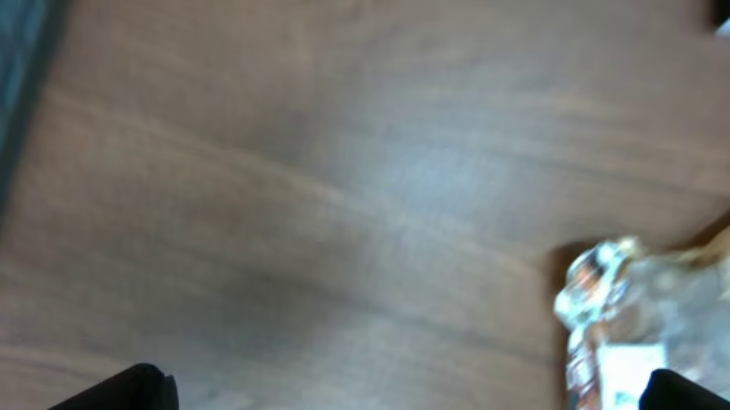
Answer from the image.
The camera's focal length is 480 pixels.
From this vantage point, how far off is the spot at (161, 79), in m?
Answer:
0.325 m
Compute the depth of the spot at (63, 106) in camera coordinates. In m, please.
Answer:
0.321 m
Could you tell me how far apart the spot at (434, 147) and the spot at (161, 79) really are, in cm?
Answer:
18.8 cm
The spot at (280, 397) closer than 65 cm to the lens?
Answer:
yep
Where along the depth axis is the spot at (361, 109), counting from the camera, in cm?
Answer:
33.5 cm
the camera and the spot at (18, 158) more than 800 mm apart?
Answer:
nope
